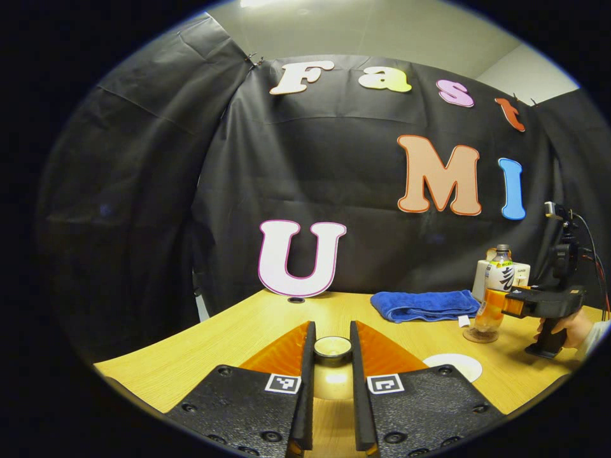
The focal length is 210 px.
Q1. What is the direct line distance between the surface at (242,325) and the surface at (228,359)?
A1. 13.6 centimetres.

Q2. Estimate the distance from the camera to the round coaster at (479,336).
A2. 24.2 centimetres.

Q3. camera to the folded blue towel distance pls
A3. 43.9 centimetres.

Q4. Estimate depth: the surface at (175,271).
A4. 54.6 centimetres.

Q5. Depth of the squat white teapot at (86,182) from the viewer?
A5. This photo doesn't show any squat white teapot.

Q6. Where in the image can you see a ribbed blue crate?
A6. I can't tell, because I don't see any ribbed blue crate.

